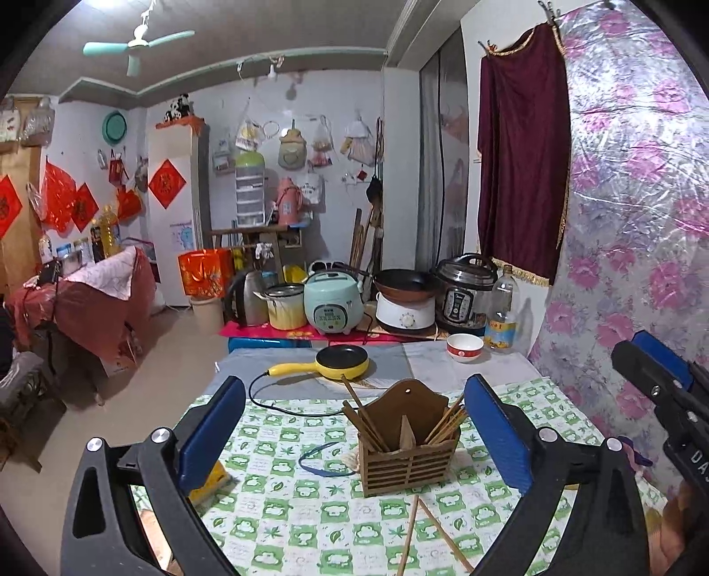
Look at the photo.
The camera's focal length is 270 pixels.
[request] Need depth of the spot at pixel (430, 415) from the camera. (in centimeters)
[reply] ~39.5 cm
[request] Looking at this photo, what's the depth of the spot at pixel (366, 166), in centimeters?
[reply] ~221.6 cm
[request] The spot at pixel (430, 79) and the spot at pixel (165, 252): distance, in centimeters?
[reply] ~289.7 cm
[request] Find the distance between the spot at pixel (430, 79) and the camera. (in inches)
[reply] ~69.8 in
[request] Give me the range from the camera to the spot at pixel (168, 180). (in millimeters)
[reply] ~1781 mm
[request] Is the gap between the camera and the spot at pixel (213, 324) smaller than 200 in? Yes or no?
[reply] yes
